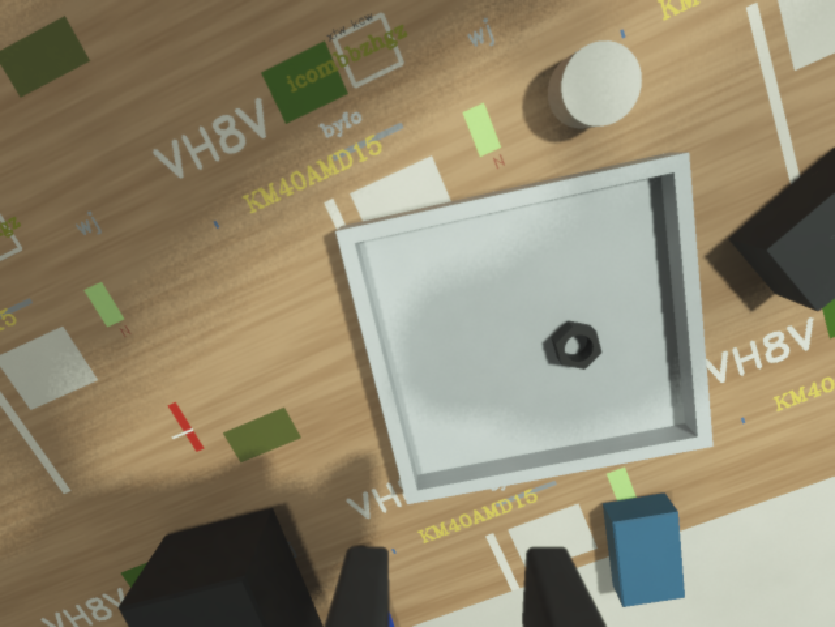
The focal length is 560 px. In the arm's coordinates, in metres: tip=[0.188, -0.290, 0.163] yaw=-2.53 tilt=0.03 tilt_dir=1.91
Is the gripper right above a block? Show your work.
Block: at (222, 579)
Going straight down, the gripper lands at: (440, 393)
Offset right in the image ≈ -0.083 m
Offset up in the image ≈ -0.059 m
Image right, in the arm's axes = (cos(yaw), sin(yaw)) = (cos(-2.53), sin(-2.53)) = (-0.819, -0.574)
Image up, in the arm's axes = (-sin(yaw), cos(yaw)) = (0.574, -0.819)
Move = offset right * image right + offset up * image up = -0.083 * (-0.819, -0.574) + (-0.059) * (0.574, -0.819) = (0.034, 0.096) m
Goal = tip + move = (0.188, -0.290) + (0.034, 0.096) = (0.222, -0.194) m
Length of the move = sqrt(0.034^2 + 0.096^2) = 0.102 m
Lined up (within 0.02 m)? 0.102 >= 0.02, so no
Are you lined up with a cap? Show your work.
Cap: at (595, 85)
Going straight down, the gripper lands at: (440, 393)
Offset right in the image ≈ 0.047 m
Offset up in the image ≈ 0.116 m
Image right, in the arm's axes = (cos(yaw), sin(yaw)) = (cos(-2.53), sin(-2.53)) = (-0.819, -0.574)
Image up, in the arm's axes = (-sin(yaw), cos(yaw)) = (0.574, -0.819)
Move = offset right * image right + offset up * image up = 0.047 * (-0.819, -0.574) + 0.116 * (0.574, -0.819) = (0.028, -0.122) m
Goal = tip + move = (0.188, -0.290) + (0.028, -0.122) = (0.216, -0.412) m
Length of the move = sqrt(0.028^2 + (-0.122)^2) = 0.125 m
Lined up (within 0.02 m)? 0.125 >= 0.02, so no
